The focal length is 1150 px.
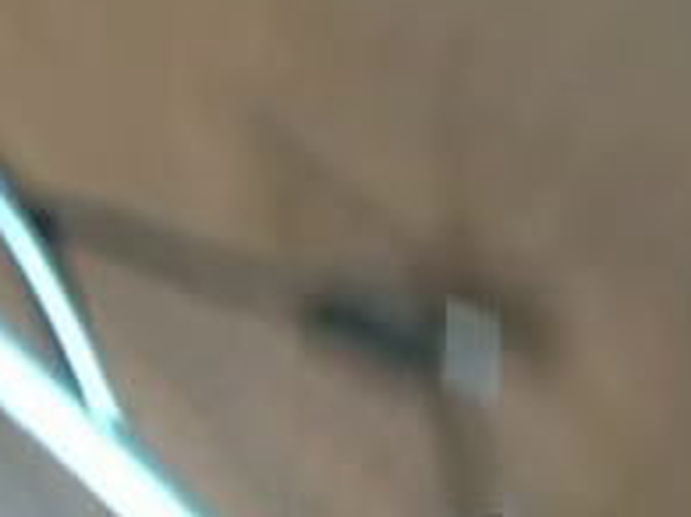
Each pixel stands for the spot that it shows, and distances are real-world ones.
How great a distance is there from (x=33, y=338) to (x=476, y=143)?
0.118 m

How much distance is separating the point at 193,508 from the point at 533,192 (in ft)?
0.365

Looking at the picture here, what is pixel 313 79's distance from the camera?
29.5cm

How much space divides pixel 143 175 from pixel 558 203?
103 mm

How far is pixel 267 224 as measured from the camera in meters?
0.283

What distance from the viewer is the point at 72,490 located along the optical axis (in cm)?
26.4

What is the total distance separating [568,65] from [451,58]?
30mm

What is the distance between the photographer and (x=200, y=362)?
0.273 m

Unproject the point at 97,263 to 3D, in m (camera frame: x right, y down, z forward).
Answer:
(-0.060, 0.001, 0.280)

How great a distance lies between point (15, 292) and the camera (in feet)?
0.914

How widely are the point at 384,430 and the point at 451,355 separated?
0.94 inches

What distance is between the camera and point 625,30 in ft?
0.977

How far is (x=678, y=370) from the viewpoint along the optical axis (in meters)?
0.270

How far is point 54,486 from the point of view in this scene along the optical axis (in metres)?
0.265

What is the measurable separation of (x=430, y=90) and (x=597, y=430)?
0.095m

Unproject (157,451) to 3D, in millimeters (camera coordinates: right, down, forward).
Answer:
(-43, 44, 267)

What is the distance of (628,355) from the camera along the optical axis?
0.891 ft

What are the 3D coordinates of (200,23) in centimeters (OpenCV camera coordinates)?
(-3.7, -6.1, 30.0)
